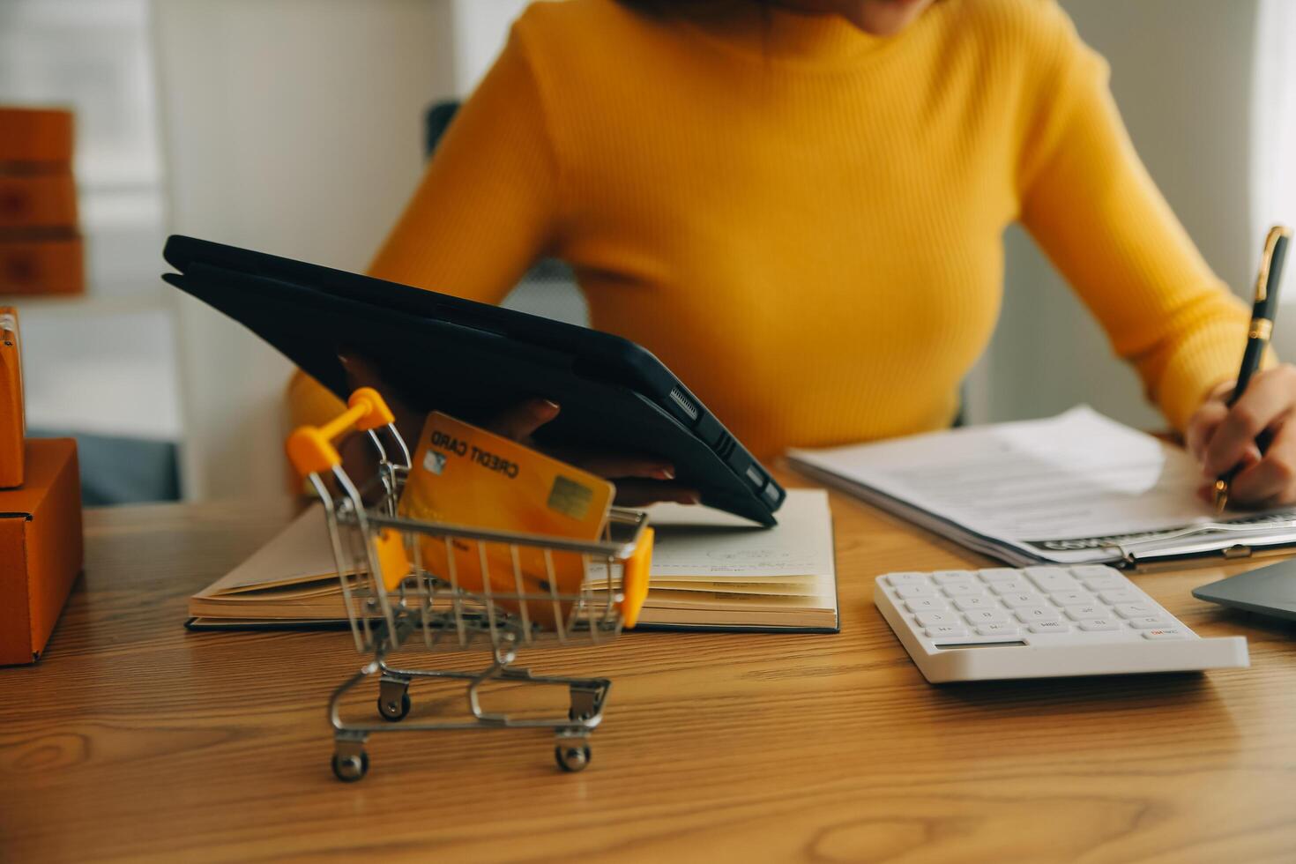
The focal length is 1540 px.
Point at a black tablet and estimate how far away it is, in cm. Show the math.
Position in the image: (479, 361)
Edge pixels: (167, 256), (779, 490)
Apparent size = √((779 - 167)² + (490 - 256)²) = 655 px
Actual size ≈ 22.7 cm
Distance = focal length × actual size / apparent size = 1540 × 22.7 / 655 = 53.4 cm
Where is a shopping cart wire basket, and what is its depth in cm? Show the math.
Position in the image: (454, 605)
Edge pixels: (286, 446), (606, 698)
Apparent size = √((606 - 286)² + (698 - 446)²) = 407 px
Actual size ≈ 12.3 cm
Distance = focal length × actual size / apparent size = 1540 × 12.3 / 407 = 46.5 cm
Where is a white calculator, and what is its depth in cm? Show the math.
Position in the image: (1039, 624)
Edge pixels: (874, 601), (1244, 643)
Apparent size = √((1244 - 874)² + (643 - 601)²) = 372 px
Actual size ≈ 12.8 cm
Distance = focal length × actual size / apparent size = 1540 × 12.8 / 372 = 53.0 cm
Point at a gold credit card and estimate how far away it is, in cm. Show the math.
Position in the image: (503, 505)
Edge pixels: (420, 446), (584, 576)
Apparent size = √((584 - 420)² + (576 - 446)²) = 209 px
Actual size ≈ 6.4 cm
Distance = focal length × actual size / apparent size = 1540 × 6.4 / 209 = 47.2 cm
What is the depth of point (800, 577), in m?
0.58
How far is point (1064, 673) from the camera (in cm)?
50.0
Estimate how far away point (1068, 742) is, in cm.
47.2
